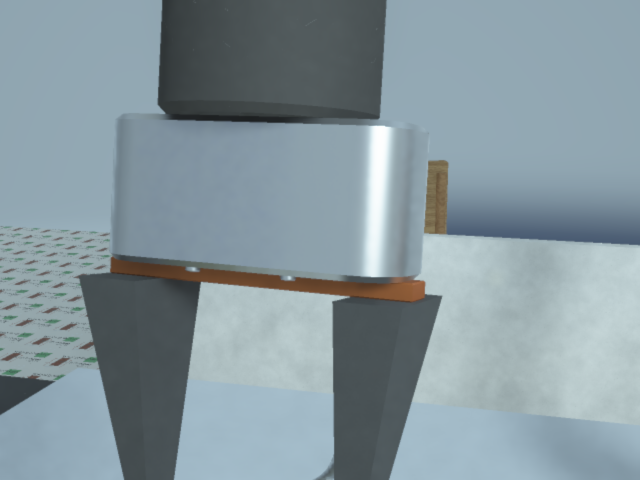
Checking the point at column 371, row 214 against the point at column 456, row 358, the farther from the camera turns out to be the point at column 456, row 358.
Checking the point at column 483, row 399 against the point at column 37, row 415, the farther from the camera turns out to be the point at column 483, row 399.
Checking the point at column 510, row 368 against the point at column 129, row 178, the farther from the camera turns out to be the point at column 510, row 368.
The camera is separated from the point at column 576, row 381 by 1.38 m.
